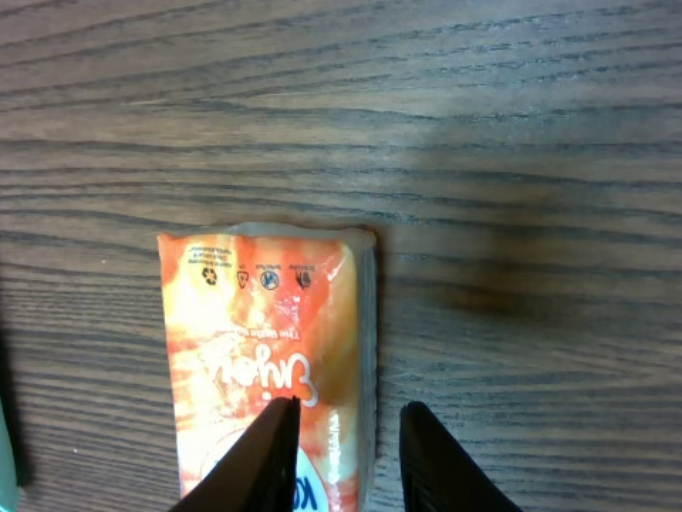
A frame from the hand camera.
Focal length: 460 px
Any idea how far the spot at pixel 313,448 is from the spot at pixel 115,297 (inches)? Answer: 3.3 inches
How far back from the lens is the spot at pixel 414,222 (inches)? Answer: 4.8 inches
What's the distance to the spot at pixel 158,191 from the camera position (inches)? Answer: 5.5 inches
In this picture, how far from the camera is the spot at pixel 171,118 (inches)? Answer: 5.3 inches
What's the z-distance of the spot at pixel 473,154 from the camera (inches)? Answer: 4.5 inches
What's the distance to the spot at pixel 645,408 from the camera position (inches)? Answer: 4.5 inches
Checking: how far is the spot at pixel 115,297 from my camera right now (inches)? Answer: 5.9 inches
